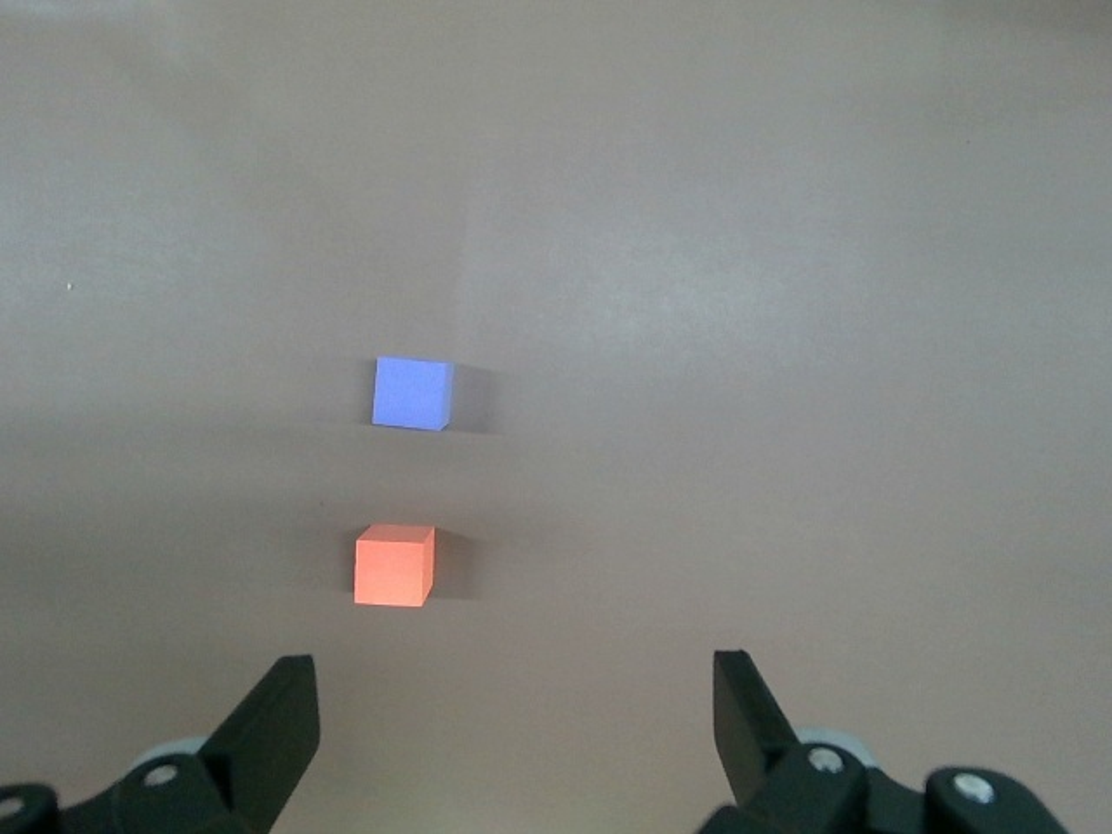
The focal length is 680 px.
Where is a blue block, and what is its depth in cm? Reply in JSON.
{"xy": [410, 386], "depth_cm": 59.6}
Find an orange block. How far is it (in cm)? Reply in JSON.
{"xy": [395, 555], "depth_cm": 61.5}
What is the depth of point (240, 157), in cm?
62.8
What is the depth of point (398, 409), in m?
0.60
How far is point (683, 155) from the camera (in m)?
0.63
